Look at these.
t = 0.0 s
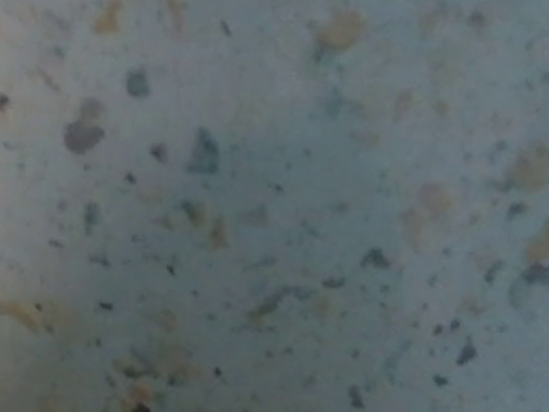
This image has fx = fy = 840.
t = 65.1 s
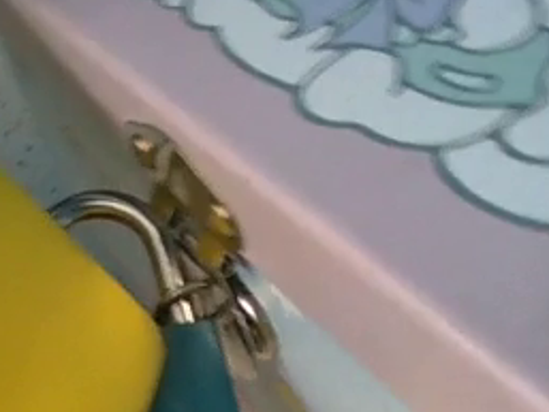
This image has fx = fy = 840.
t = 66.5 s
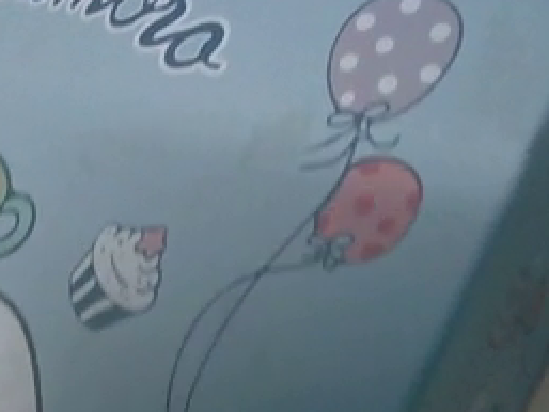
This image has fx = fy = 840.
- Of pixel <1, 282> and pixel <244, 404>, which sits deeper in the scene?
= pixel <1, 282>
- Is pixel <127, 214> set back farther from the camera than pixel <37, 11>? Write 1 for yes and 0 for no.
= 0
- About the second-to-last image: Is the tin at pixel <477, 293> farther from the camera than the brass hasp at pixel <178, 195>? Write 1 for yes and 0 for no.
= 0
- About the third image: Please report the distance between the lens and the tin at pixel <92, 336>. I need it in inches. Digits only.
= 4.3
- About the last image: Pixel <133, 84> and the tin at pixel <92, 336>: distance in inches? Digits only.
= 1.5
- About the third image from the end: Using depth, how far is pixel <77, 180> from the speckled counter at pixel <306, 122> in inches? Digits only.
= 0.8
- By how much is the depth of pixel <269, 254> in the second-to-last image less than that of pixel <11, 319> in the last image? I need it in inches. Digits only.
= 1.1
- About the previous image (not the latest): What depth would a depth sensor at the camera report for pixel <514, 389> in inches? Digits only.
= 2.5
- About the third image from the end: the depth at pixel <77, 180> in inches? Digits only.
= 2.7
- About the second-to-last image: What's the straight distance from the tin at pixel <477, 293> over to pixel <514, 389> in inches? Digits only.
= 0.3
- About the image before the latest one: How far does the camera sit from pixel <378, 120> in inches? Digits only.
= 3.3
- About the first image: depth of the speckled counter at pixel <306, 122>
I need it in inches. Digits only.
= 2.8
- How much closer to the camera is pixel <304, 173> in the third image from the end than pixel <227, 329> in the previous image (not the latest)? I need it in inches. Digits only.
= 1.4
